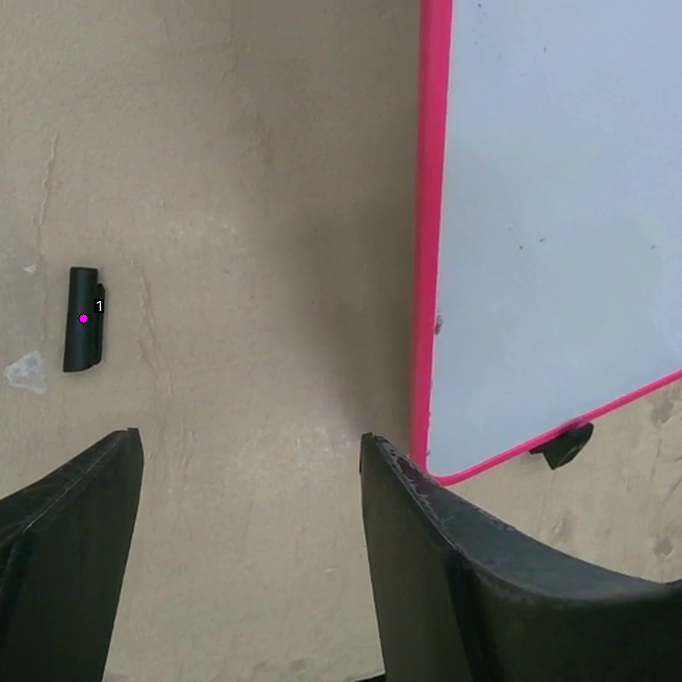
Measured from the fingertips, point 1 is 12 centimeters away.
